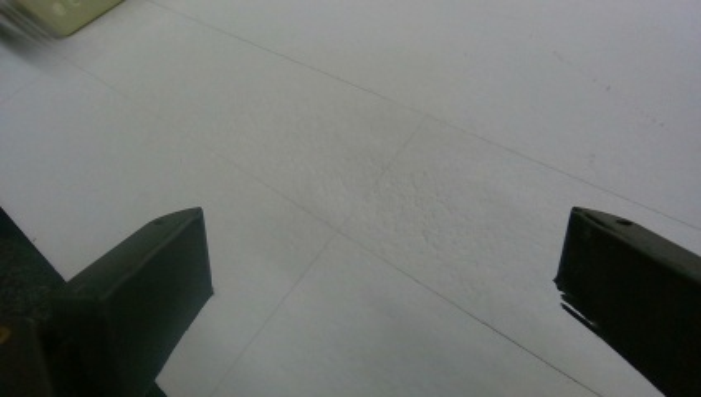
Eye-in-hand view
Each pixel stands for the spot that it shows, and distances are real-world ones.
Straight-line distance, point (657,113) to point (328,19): 0.228 meters.
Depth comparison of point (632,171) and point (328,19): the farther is point (328,19).
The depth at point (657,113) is 0.200 meters.
